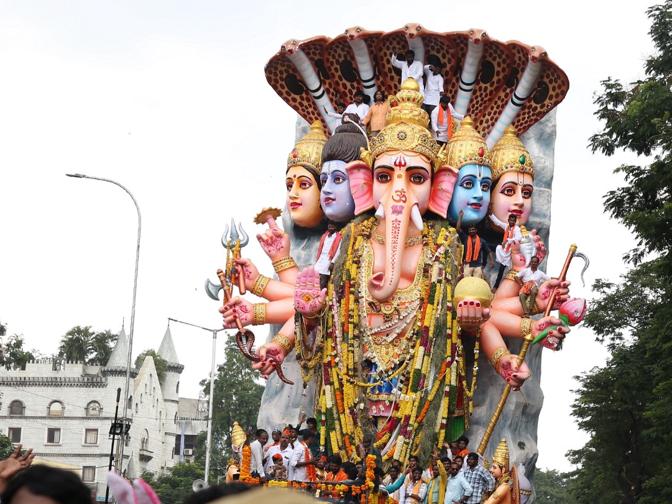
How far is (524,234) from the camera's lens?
24099 millimetres

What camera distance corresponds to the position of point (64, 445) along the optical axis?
7416 centimetres

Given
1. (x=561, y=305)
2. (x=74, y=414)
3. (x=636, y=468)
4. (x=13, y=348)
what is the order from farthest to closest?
(x=74, y=414) → (x=13, y=348) → (x=636, y=468) → (x=561, y=305)

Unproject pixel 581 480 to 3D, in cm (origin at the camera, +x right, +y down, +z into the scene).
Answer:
(946, 881, 4803)

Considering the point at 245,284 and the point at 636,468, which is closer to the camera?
the point at 245,284

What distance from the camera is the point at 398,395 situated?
22.6 m

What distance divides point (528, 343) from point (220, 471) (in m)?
42.8

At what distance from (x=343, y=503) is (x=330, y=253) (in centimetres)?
1989

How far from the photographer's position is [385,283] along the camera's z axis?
23131 mm

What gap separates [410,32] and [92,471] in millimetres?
53142

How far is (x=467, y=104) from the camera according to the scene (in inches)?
1021

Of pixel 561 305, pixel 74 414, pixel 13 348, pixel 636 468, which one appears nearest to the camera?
pixel 561 305

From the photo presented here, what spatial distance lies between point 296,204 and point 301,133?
2493 mm

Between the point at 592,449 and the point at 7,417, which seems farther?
the point at 7,417

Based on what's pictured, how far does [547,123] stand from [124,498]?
22.7m

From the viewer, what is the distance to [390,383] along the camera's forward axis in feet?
74.7

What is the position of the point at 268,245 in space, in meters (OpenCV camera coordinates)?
(-1.35, -0.14, 25.53)

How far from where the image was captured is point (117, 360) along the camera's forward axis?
7415cm

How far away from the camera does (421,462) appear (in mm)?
22111

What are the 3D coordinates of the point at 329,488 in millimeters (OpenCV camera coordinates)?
(-95, 3660, 19401)

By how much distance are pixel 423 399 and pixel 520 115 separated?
6.95m

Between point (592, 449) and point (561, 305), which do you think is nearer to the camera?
point (561, 305)

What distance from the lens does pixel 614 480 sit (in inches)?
1539
